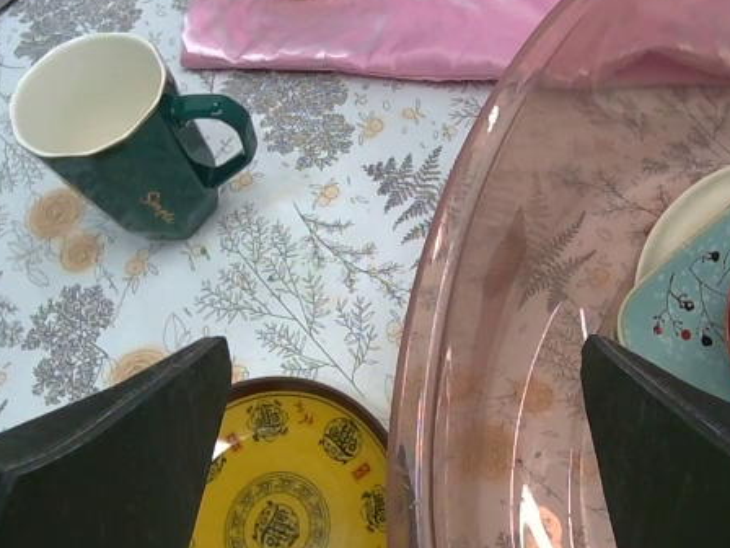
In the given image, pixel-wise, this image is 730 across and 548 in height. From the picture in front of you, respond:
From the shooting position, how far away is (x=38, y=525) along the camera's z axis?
0.077 m

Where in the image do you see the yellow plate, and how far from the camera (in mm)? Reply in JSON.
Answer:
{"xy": [279, 524], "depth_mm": 327}

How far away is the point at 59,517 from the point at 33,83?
12.90 inches

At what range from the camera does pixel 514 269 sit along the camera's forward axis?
0.377 metres

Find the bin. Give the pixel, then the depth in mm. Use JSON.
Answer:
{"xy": [507, 296], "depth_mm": 370}

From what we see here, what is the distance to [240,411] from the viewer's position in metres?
0.350

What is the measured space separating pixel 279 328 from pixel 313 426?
0.225 ft

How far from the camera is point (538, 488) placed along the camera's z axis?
32.2 cm

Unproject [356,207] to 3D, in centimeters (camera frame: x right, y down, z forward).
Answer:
(-0.5, -4.2, 41.3)

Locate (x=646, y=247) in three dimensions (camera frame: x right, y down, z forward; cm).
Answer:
(15.9, -1.5, 35.2)

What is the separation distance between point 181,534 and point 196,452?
0.015 meters

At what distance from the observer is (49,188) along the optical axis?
1.515 ft

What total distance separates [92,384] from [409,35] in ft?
1.004

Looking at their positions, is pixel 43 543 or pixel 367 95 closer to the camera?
pixel 43 543

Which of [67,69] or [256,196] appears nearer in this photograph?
[67,69]

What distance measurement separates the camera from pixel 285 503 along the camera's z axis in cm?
33.1

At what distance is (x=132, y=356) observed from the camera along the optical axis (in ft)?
1.291

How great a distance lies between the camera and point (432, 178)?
1.358 feet

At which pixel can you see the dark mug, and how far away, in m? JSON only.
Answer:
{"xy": [134, 139], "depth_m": 0.325}

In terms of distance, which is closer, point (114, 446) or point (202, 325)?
point (114, 446)
